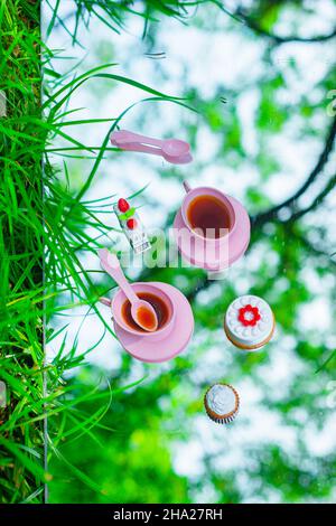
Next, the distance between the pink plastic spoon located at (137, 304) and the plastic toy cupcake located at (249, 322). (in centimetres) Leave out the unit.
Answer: 12.3
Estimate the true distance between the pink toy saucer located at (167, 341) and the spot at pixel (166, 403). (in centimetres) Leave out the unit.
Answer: 6.8
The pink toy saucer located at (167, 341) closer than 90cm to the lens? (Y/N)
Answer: N.
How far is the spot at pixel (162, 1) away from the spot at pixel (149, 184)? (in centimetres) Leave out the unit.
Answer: 22.1
